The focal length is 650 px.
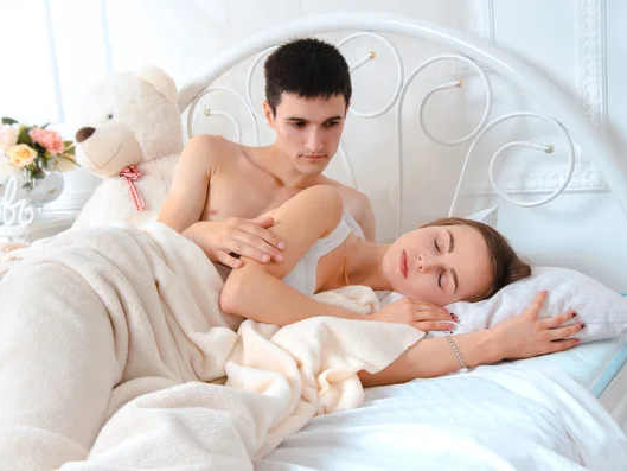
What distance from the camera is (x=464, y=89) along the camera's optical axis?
1839mm

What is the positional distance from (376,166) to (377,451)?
1242 mm

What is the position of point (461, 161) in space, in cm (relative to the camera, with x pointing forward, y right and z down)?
(187, 42, -21)

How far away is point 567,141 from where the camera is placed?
1686 millimetres

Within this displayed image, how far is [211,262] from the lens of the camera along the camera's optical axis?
125 centimetres

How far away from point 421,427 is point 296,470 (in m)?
0.18

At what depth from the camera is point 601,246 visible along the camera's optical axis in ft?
5.69

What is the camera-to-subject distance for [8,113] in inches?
107

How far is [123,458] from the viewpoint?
671 millimetres

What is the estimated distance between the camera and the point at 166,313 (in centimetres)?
111

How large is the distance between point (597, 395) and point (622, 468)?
0.14 m

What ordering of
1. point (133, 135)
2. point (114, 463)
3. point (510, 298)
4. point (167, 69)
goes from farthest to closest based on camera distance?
point (167, 69) → point (133, 135) → point (510, 298) → point (114, 463)

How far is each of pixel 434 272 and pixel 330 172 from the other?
2.66ft

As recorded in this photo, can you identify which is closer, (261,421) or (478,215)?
(261,421)

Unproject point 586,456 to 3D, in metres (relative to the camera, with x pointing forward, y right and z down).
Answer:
(0.94, 0.39, 0.31)

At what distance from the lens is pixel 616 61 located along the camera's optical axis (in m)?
1.68

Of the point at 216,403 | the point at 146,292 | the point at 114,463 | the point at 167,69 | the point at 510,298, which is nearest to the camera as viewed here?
the point at 114,463

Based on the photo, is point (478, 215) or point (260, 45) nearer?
point (478, 215)

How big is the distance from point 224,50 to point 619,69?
3.91 feet

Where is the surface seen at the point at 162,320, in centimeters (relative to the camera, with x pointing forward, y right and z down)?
(107, -25, 14)

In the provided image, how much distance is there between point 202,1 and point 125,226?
1.32m

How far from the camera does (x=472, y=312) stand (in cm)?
129

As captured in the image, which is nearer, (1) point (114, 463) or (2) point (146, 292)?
(1) point (114, 463)
